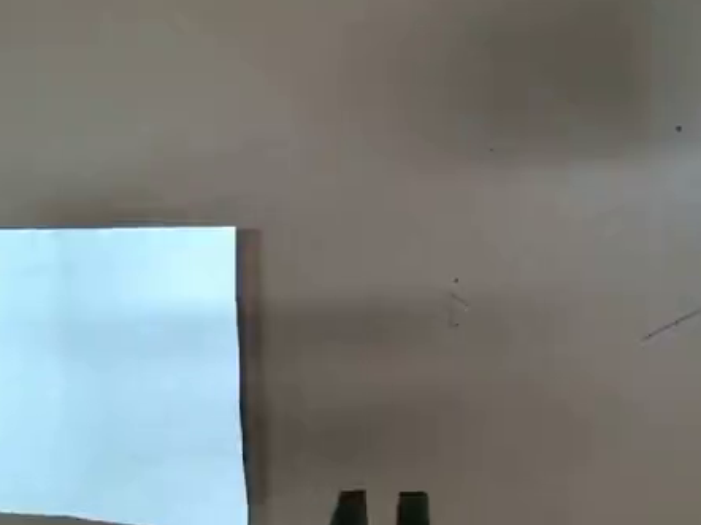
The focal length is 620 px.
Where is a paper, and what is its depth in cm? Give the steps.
Position in the image: (76, 384)
Edge pixels: (78, 230), (78, 516)
Span in pixels = 516 - 230 = 286 px
Actual span ≈ 20.3 cm
Distance from the camera = focal length × actual span / span in pixels = 620 × 20.3 / 286 = 44.0 cm
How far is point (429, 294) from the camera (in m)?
0.379
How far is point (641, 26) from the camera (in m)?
0.344
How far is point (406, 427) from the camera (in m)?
0.388
